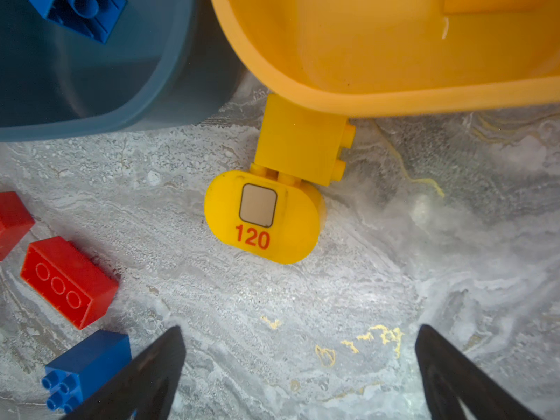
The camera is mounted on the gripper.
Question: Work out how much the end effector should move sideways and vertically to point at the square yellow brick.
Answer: 0.3 centimetres right and 6.2 centimetres up

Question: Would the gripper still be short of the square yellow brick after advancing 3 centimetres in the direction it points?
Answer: yes

